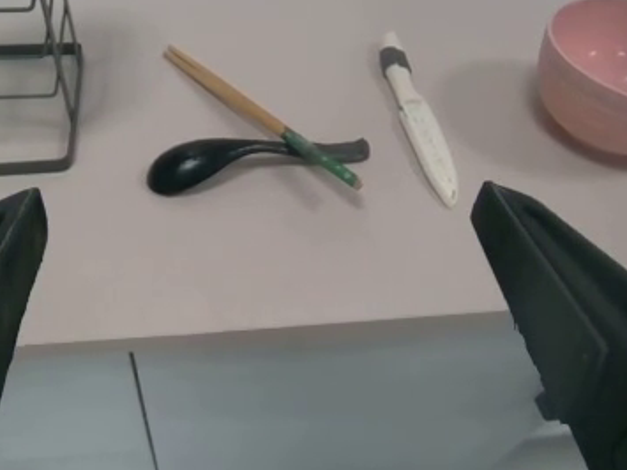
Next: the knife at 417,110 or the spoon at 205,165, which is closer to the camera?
The spoon.
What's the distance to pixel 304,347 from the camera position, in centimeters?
Approximately 39.1 centimeters.
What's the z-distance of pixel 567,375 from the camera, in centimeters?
Approximately 10.0 centimeters.
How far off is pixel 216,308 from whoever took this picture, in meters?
Approximately 0.344 meters.
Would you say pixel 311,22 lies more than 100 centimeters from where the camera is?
No.
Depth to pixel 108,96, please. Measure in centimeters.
Approximately 46.0 centimeters.
